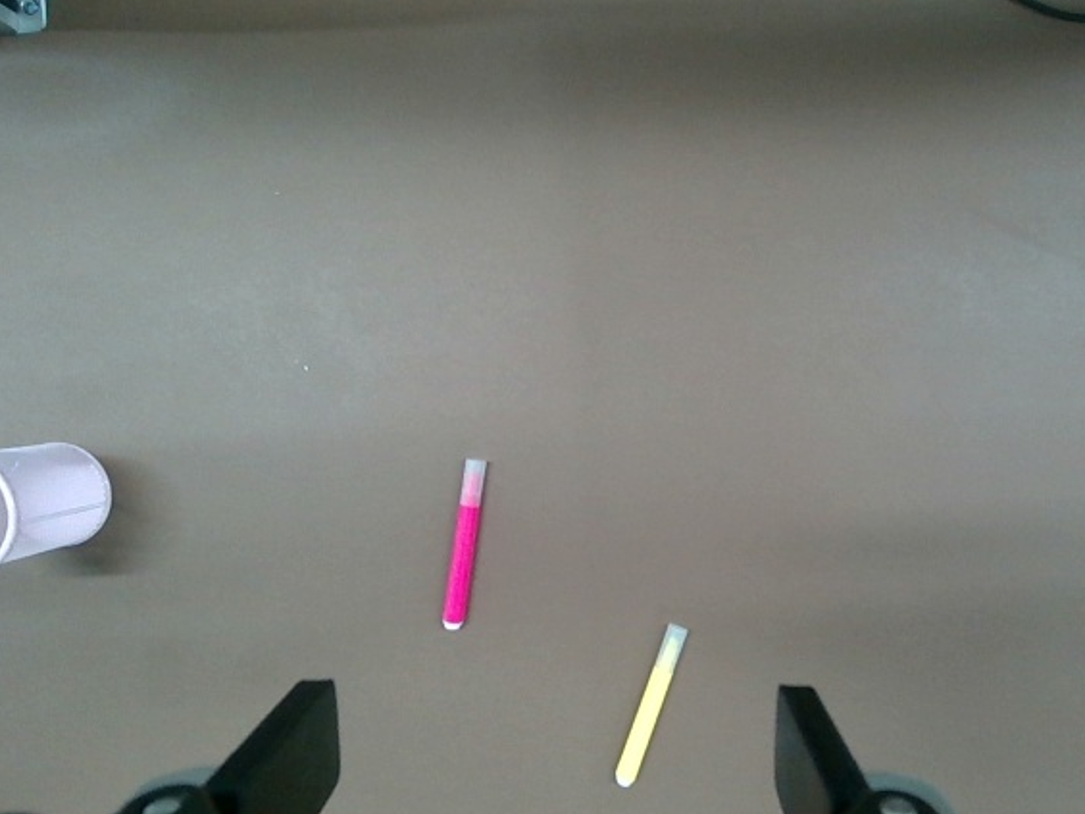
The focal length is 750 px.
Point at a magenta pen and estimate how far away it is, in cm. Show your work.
Pixel: (464, 543)
Edges: (452, 630), (477, 461)
Apparent size = sqrt((477 - 452)^2 + (630 - 461)^2) = 171 px
True size: about 13.3 cm
Distance = focal length * true size / apparent size = 750 * 13.3 / 171 = 58.3 cm
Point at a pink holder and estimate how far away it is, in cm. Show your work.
Pixel: (54, 503)
Edges: (52, 443), (52, 549)
Apparent size = 549 - 443 = 106 px
True size: about 7.9 cm
Distance = focal length * true size / apparent size = 750 * 7.9 / 106 = 55.9 cm
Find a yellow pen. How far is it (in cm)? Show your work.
Pixel: (651, 707)
Edges: (622, 786), (678, 626)
Apparent size = sqrt((678 - 622)^2 + (786 - 626)^2) = 170 px
True size: about 13.5 cm
Distance = focal length * true size / apparent size = 750 * 13.5 / 170 = 59.6 cm
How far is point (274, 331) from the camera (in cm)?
57.4
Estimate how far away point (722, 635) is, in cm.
58.0
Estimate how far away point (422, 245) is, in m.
0.570
